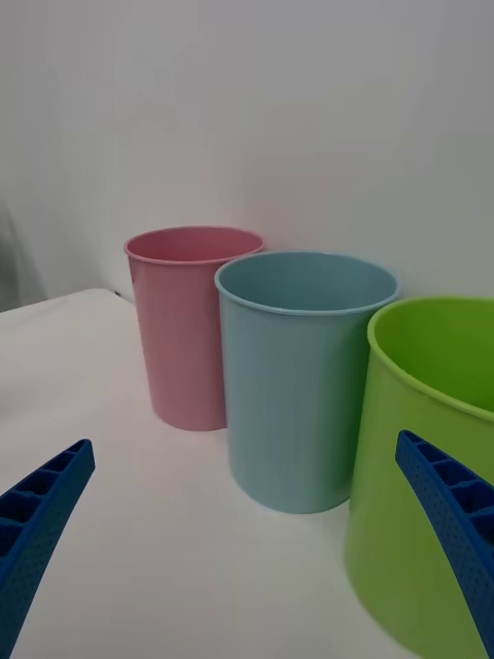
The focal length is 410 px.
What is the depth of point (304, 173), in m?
0.44
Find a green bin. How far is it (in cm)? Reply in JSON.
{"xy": [396, 546], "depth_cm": 26.9}
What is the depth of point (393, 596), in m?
0.29
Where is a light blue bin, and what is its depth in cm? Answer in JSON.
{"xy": [297, 381], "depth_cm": 32.6}
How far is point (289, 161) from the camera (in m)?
0.45
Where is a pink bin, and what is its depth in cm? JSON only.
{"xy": [182, 323], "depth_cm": 43.6}
